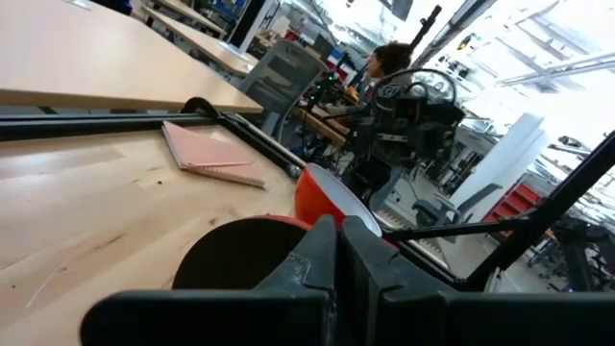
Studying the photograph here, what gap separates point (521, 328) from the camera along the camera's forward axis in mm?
35

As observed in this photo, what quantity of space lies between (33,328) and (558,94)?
5.758 m

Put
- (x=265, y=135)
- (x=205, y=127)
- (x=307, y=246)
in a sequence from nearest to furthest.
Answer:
(x=307, y=246)
(x=205, y=127)
(x=265, y=135)

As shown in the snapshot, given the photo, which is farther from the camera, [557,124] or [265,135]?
[557,124]

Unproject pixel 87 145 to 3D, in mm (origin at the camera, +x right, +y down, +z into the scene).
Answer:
(-283, -39, 393)

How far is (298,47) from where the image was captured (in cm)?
166.0

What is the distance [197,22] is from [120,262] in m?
3.531

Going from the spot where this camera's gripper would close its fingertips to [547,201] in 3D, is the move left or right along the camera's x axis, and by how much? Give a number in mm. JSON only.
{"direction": "right", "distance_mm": 518}

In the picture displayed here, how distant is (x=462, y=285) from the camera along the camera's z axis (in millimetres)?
772

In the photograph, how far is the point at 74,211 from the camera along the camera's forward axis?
29.8 cm

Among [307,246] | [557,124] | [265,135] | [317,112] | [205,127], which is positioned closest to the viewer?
[307,246]

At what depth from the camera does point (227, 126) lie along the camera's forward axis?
2.539 feet

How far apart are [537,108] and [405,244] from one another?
4.957 meters

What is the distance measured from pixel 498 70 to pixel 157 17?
4.661 metres

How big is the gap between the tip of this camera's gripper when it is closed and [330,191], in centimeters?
23.3

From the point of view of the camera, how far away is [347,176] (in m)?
0.743

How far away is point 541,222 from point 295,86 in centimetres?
136.5

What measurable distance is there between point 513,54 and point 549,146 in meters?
1.439

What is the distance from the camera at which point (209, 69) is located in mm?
1436

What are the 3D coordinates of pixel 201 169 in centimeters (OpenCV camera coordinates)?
(-17.3, -1.0, 49.7)

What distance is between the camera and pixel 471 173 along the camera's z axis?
4.550 m

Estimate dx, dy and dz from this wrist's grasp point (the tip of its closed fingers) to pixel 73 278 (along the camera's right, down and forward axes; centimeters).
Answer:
(-19.8, 6.2, 13.5)

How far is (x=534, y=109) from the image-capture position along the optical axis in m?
4.500

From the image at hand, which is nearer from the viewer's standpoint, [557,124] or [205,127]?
[205,127]

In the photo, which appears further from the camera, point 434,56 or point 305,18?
point 434,56

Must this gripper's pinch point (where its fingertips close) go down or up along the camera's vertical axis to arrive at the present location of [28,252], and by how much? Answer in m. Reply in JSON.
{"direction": "down", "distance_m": 0.041}

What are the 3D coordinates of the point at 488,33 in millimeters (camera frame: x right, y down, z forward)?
(2523, -2014, 4346)
